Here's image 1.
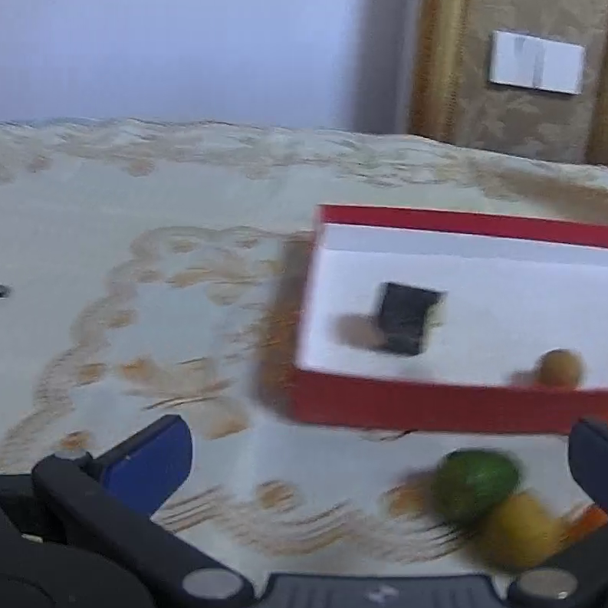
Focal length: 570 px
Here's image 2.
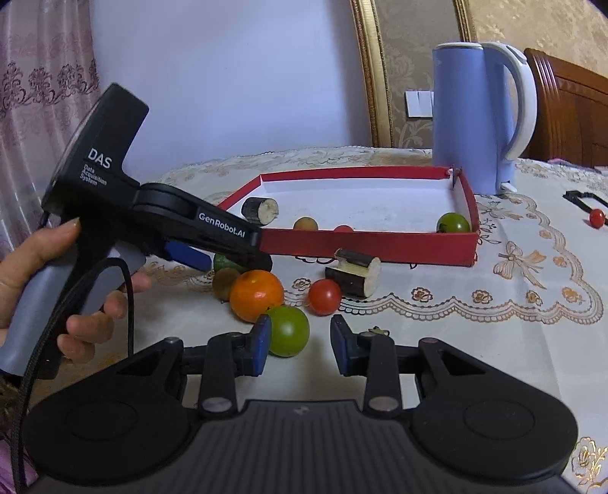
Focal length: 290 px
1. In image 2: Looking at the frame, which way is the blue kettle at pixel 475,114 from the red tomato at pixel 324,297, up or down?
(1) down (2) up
2
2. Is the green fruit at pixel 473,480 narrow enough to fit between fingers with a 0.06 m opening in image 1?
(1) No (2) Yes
2
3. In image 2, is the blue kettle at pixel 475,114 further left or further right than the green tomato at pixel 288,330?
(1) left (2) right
2
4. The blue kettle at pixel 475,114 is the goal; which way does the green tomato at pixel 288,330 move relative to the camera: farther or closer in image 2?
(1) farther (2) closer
1
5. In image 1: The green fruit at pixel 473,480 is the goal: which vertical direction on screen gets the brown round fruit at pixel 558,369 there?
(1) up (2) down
2
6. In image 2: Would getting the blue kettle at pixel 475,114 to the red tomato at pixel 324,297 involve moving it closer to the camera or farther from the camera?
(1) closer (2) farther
1
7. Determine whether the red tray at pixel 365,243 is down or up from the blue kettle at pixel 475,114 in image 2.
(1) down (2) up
1
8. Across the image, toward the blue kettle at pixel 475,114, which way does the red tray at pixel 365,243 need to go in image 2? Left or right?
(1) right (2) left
1
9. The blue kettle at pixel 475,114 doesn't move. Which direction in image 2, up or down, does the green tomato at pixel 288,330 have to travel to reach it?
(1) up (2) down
1
